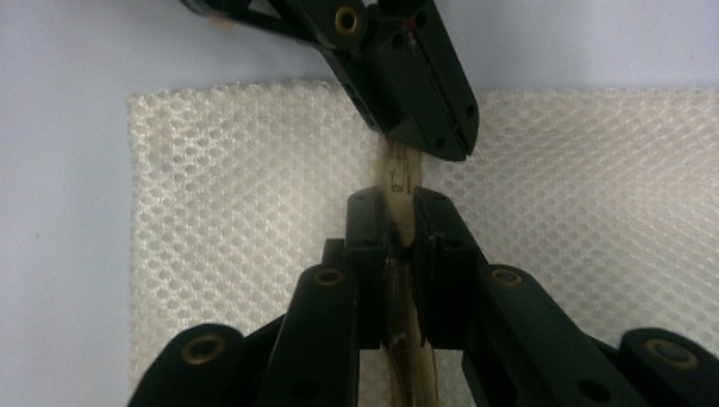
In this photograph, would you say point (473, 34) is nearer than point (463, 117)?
No

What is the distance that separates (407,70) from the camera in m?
0.08

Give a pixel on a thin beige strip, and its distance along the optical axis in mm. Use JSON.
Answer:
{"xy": [402, 175], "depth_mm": 97}

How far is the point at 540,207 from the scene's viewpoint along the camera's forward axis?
0.12 meters

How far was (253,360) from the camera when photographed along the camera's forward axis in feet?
0.20

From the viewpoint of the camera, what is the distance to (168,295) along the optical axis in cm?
11.1

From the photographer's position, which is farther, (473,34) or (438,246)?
(473,34)

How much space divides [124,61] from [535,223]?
0.455 ft

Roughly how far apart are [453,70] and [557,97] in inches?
2.05

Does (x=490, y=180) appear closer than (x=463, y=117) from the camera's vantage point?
No

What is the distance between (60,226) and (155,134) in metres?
0.04

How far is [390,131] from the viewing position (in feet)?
0.32

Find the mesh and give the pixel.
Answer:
(238, 211)

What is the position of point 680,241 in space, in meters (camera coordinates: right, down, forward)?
(0.100, 0.012, 0.114)

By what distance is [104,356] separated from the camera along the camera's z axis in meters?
0.11

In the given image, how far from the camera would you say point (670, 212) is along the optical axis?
11.5 centimetres

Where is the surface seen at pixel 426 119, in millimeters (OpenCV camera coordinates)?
(16, -20, 88)

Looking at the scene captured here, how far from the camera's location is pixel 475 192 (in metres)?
0.12

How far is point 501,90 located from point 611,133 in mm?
37
